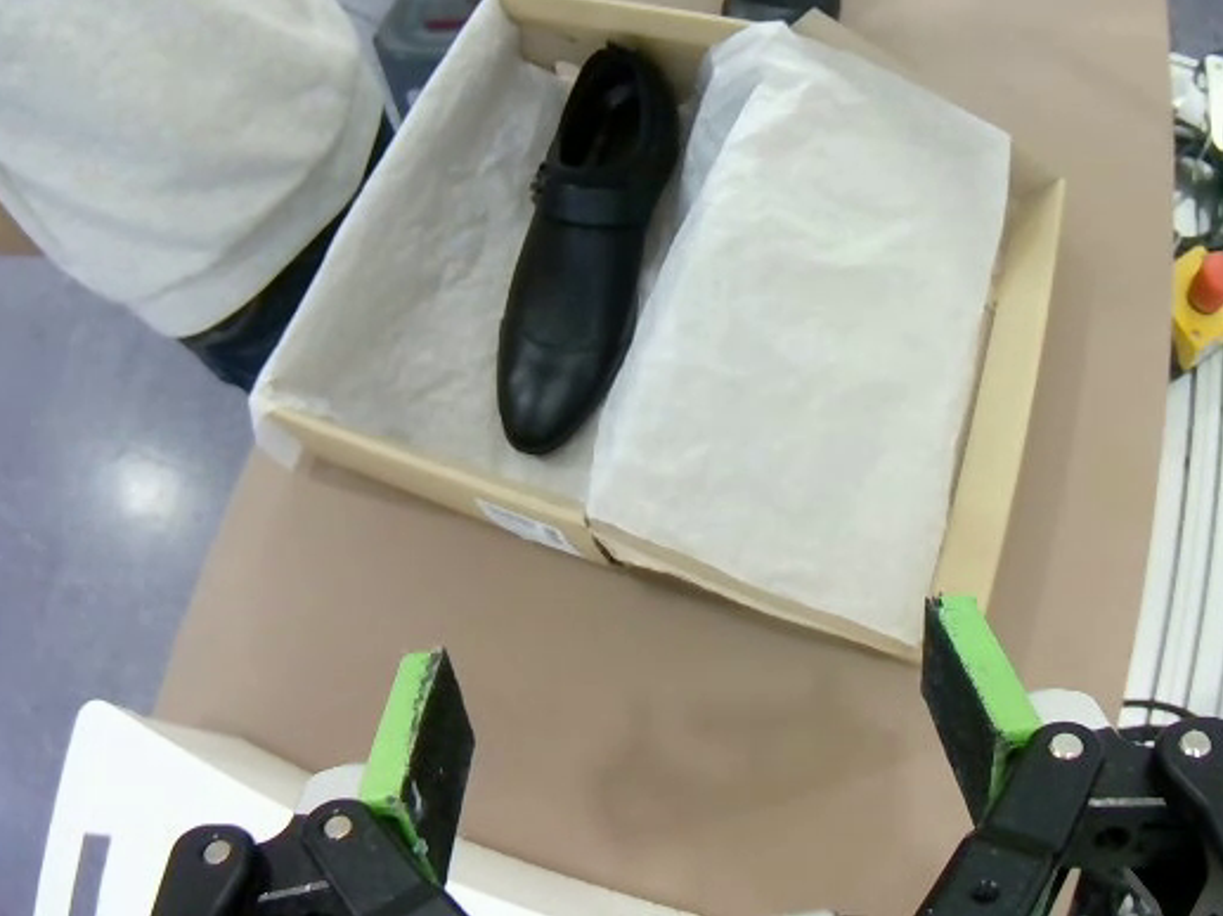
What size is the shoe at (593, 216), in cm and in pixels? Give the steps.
Actual size: about 25.4 cm
Endpoints: (532, 454), (635, 53)
Apparent size = sqrt((635 - 532)^2 + (454 - 53)^2) = 414 px
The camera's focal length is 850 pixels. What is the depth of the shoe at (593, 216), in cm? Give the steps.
Distance = focal length * actual size / apparent size = 850 * 25.4 / 414 = 52.1 cm
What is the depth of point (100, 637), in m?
1.407
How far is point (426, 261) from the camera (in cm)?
53.7
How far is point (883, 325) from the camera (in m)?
0.454
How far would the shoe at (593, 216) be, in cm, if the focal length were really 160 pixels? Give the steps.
Distance = focal length * actual size / apparent size = 160 * 25.4 / 414 = 9.8 cm
